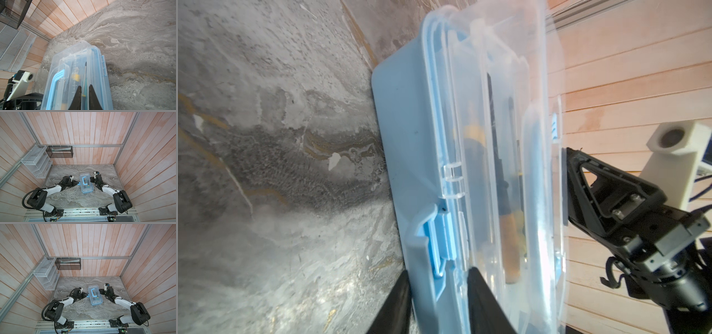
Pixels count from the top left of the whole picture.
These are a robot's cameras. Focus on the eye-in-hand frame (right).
**remaining gripper advance to the blue latch at <441, 236>? Roughly is fine.**
3cm

